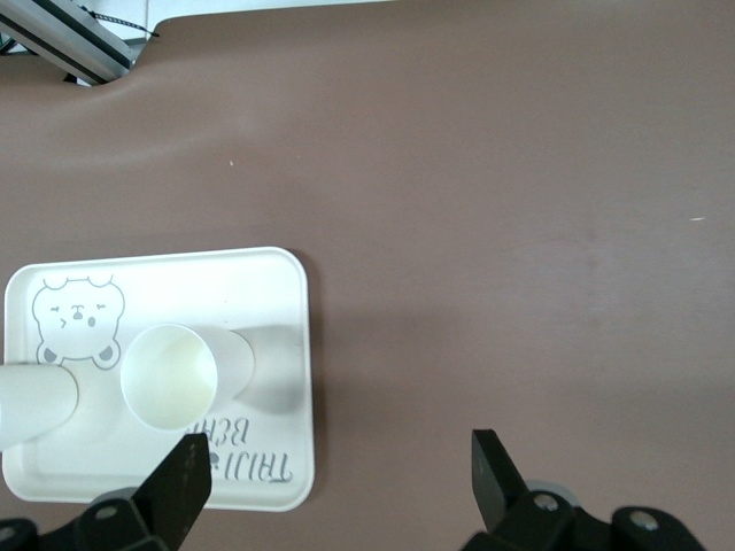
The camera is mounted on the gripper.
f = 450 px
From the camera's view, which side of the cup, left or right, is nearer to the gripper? right
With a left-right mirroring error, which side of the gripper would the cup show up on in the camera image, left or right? right
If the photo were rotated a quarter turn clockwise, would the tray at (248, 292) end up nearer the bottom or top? top
